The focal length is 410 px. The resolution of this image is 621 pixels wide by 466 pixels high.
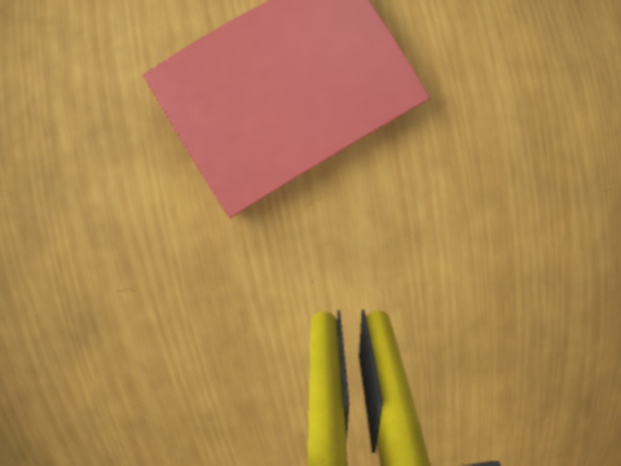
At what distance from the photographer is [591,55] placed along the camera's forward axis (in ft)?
0.864

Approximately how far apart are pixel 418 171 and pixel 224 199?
0.410ft

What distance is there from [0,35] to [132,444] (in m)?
0.322

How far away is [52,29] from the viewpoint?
0.725 ft

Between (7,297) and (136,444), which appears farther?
(136,444)

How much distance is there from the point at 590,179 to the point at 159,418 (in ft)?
1.237

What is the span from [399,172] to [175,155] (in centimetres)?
14.2

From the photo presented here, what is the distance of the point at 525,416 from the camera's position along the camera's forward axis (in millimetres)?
297

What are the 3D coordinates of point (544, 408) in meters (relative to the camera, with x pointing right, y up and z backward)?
(0.206, -0.153, -0.299)

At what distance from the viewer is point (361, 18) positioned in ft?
0.716

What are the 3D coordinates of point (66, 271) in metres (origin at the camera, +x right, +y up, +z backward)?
(-0.164, -0.026, -0.244)

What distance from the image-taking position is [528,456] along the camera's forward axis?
1.002 feet

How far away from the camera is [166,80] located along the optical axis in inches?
8.33

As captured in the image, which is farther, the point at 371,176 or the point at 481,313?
the point at 481,313

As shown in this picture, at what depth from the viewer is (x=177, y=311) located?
0.255 meters

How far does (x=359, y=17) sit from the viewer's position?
218 millimetres
